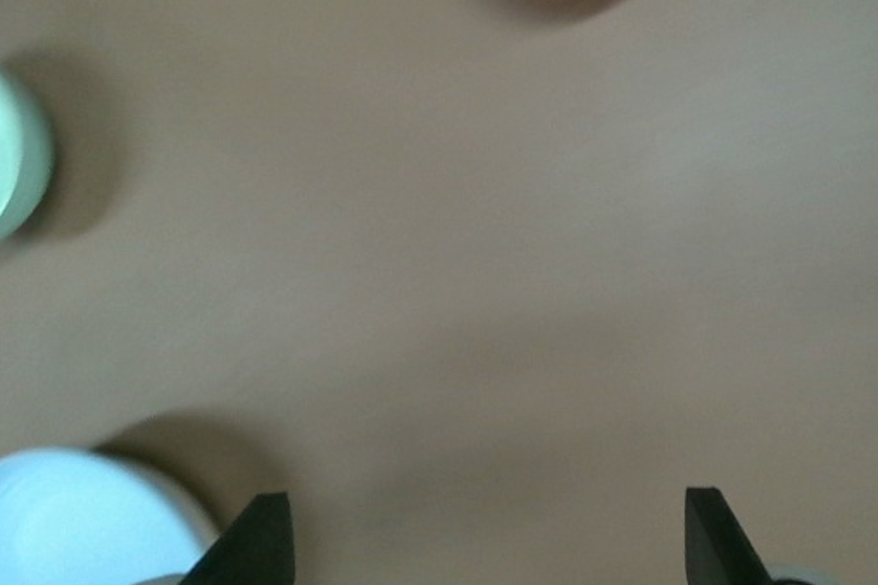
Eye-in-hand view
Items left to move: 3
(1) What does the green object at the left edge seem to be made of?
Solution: Possibly plastic or ceramic
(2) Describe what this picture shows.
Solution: A mostly bare brownish-grey surface is seen from a gripper camera, with a pale blue rounded object at the lower left, part of a green one at the left edge, and two dark gripper fingers at the bottom.
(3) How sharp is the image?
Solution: Blurry and somewhat grainy
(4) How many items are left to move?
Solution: 3 items
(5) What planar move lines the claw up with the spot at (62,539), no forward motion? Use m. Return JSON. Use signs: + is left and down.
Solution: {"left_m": 0.288, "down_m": 0.148}
